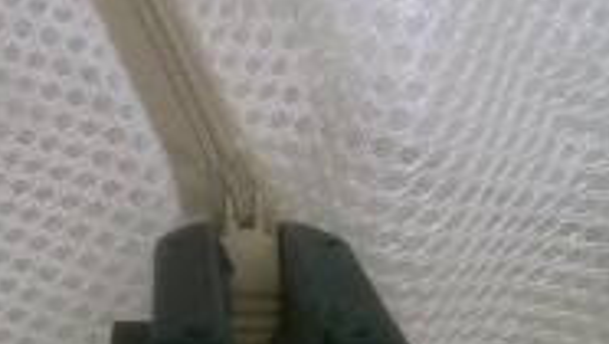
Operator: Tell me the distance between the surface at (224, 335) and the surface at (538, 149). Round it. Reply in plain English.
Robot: About 0.08 m.
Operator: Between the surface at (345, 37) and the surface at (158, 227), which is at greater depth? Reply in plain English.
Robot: The surface at (345, 37) is the farther one.
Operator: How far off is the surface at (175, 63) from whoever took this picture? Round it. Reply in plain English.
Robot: The camera is 0.10 m from the surface at (175, 63).
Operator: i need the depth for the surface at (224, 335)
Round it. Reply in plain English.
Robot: Roughly 0.07 m from the viewpoint.
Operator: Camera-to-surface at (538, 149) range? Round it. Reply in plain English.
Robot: About 0.14 m.
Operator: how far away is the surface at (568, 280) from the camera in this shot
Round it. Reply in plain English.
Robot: I'd say 0.14 m.
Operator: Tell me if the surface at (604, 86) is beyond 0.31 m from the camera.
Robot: Nope
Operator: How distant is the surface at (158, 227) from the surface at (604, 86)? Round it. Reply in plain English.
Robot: Around 0.08 m.
